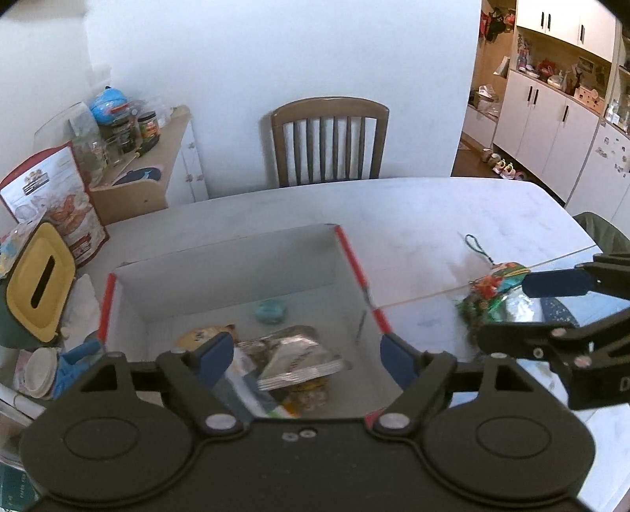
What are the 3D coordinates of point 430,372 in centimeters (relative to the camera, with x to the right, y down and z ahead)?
(3.7, 3.2, 8.1)

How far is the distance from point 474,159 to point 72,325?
301.8 centimetres

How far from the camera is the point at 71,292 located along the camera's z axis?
0.392 meters

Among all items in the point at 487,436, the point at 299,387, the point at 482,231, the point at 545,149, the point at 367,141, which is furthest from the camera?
the point at 545,149

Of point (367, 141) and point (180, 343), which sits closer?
point (180, 343)

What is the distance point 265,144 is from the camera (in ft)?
3.747

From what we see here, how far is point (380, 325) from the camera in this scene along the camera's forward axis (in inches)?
10.06

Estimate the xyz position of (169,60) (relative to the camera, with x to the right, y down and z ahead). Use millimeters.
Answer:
(-506, -754, 771)

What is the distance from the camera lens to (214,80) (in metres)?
0.886

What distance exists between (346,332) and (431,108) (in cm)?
127.5

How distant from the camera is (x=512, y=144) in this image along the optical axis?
2009mm

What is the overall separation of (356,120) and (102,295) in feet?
3.451

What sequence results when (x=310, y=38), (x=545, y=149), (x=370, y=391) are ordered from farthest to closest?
(x=545, y=149), (x=310, y=38), (x=370, y=391)

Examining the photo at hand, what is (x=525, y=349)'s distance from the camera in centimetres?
10.6

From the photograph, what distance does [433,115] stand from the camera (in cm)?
119.0

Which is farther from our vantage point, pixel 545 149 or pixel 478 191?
pixel 545 149

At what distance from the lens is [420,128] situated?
1.230 meters

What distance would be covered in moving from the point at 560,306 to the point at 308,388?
456mm

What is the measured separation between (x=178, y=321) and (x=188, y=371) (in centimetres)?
32.7

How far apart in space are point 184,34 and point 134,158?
1.713 feet

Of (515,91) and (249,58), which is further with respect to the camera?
(515,91)

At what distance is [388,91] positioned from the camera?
3.507ft

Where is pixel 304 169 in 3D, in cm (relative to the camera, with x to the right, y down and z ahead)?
(-1.9, -41.3, 117.0)
